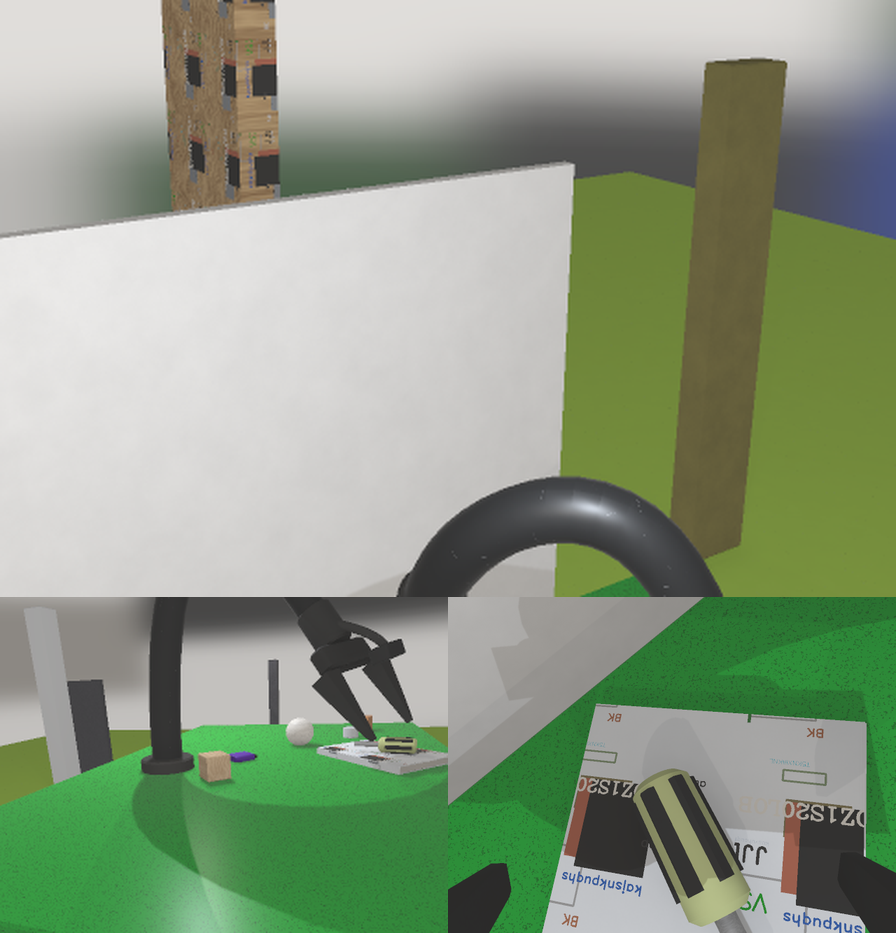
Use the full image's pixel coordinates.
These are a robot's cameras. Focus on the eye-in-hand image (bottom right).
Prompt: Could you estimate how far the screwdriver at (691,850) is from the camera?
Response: About 12 centimeters.

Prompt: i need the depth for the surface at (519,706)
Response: About 50 centimeters.

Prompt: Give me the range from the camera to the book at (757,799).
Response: About 14 centimeters.

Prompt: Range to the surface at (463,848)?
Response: About 17 centimeters.

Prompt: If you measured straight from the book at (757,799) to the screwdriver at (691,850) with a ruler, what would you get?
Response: About 4 centimeters.

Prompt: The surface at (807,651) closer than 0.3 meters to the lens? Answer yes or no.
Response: Yes.

